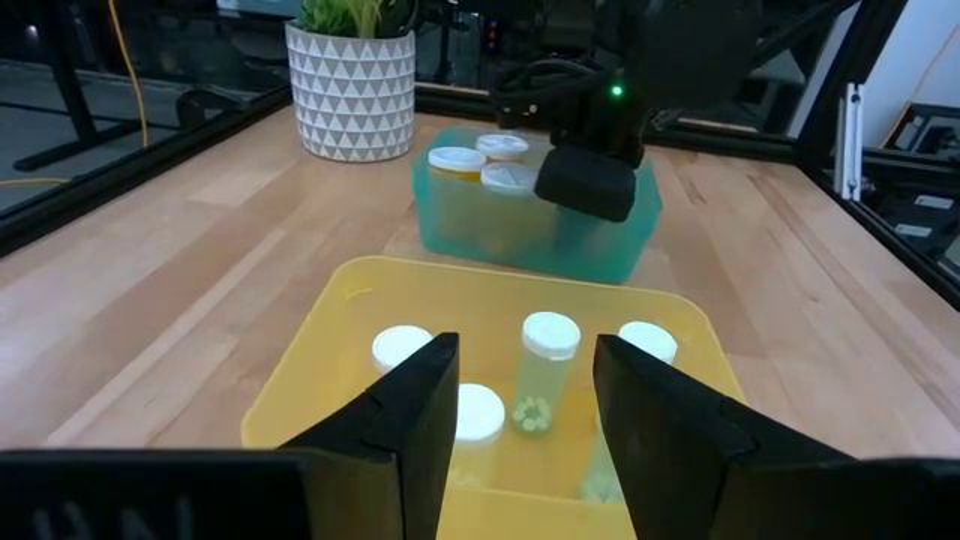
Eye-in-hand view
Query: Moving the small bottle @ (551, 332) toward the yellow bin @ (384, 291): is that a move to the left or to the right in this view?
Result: left
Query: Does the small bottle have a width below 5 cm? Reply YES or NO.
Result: YES
